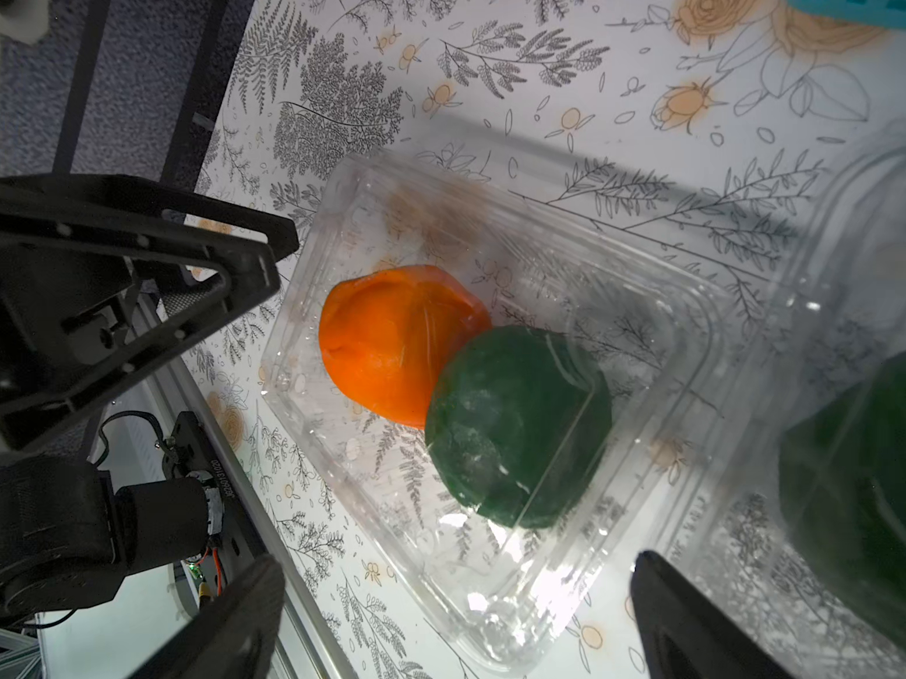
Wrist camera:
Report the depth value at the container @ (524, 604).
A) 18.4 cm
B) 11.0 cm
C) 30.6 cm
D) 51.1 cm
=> A
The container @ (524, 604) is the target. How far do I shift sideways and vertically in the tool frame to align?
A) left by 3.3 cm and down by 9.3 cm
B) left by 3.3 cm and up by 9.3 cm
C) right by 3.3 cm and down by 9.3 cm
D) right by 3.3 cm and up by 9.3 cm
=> C
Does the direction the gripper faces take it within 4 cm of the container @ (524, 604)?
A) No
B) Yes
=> A
